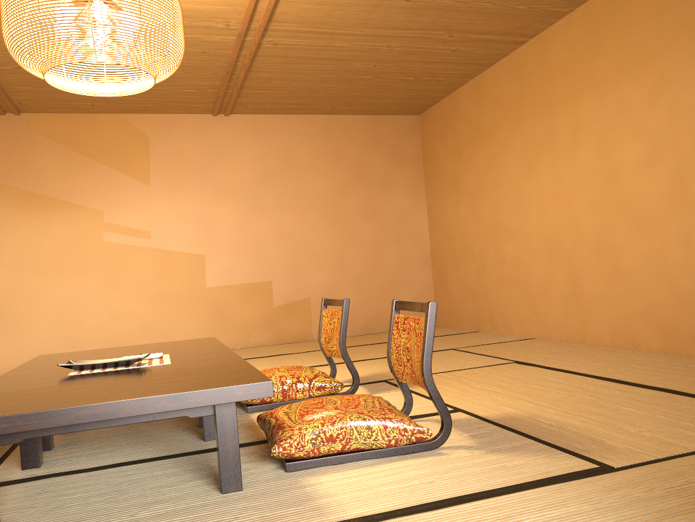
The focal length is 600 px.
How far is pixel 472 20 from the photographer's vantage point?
14.8 ft

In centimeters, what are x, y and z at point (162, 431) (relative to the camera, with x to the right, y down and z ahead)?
(-88, 75, 286)

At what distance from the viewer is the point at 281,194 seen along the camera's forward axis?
6.58m

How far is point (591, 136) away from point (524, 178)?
34.2 inches

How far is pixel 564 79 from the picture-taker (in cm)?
463

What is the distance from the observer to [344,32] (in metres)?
4.55

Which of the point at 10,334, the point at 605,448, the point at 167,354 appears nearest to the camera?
the point at 605,448

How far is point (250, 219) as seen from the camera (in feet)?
21.2

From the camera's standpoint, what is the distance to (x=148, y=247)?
20.2 feet

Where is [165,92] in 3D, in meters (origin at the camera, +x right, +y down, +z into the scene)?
(-1.68, -1.67, 5.56)

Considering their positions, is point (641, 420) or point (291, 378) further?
point (291, 378)

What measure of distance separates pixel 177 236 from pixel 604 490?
17.3ft

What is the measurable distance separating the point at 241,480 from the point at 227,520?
24 cm

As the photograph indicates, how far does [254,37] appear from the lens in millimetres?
4453

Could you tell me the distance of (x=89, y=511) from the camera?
1.87 metres

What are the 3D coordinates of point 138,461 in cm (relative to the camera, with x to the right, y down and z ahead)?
(-83, 75, 239)

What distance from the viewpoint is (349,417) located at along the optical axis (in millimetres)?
2176

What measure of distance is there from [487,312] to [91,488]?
451 cm

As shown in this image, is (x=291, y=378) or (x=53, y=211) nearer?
(x=291, y=378)

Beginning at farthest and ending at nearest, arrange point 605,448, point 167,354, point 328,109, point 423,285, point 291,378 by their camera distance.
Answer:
point 423,285
point 328,109
point 291,378
point 167,354
point 605,448

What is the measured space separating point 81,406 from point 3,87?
446 cm

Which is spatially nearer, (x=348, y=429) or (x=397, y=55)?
(x=348, y=429)

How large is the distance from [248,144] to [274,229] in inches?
37.5
